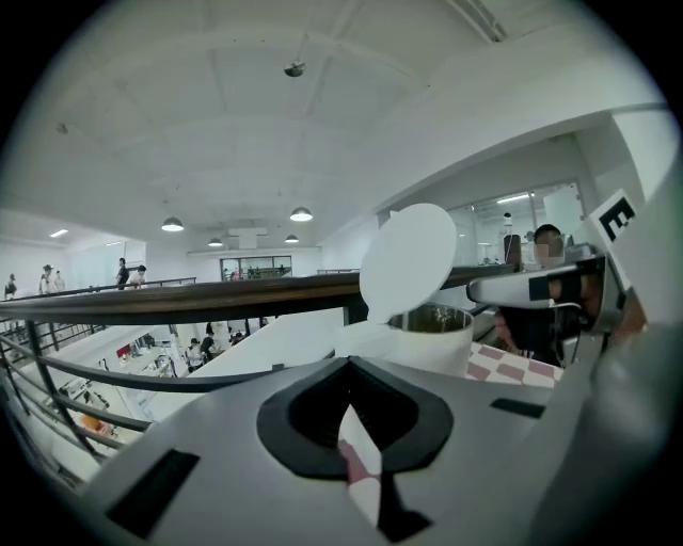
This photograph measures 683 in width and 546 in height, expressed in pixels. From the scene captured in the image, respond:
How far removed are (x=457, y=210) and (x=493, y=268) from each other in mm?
3559

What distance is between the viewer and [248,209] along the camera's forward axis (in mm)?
4430

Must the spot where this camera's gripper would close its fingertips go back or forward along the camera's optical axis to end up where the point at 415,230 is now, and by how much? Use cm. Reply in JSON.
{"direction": "forward", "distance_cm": 4.6}

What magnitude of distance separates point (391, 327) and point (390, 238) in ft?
0.342

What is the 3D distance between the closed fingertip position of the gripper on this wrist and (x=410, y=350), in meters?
0.076

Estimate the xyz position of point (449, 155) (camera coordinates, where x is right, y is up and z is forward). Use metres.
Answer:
(1.162, 1.321, 1.336)

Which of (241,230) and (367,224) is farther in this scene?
(241,230)

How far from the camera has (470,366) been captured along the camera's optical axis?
35.9cm

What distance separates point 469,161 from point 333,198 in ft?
12.306

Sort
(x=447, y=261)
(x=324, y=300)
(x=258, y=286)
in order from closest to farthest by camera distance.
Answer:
(x=447, y=261), (x=258, y=286), (x=324, y=300)

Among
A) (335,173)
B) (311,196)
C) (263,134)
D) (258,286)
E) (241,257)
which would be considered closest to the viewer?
(258,286)

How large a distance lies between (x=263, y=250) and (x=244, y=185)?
8.121 ft

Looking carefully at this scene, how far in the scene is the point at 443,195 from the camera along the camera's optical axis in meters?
2.555

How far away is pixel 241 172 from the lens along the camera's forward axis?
2908 mm

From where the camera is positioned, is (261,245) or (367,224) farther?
(261,245)

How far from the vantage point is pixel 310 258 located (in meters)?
5.930

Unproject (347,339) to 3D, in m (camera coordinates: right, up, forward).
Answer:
(0.003, -0.060, 0.143)

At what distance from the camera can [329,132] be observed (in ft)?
7.593

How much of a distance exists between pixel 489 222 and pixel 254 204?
615.9 cm

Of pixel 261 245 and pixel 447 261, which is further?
pixel 261 245

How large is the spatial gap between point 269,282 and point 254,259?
597.6 centimetres

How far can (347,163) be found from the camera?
3174mm

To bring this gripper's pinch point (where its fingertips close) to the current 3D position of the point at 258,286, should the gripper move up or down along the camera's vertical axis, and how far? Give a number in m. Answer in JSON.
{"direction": "up", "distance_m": 0.031}

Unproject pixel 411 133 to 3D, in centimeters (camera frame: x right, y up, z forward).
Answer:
(91.6, 192.6, 167.7)

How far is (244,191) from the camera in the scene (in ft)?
11.719

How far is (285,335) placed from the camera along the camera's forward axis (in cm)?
173.1

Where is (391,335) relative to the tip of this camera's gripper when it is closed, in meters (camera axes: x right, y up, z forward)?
(0.039, -0.008, 0.043)
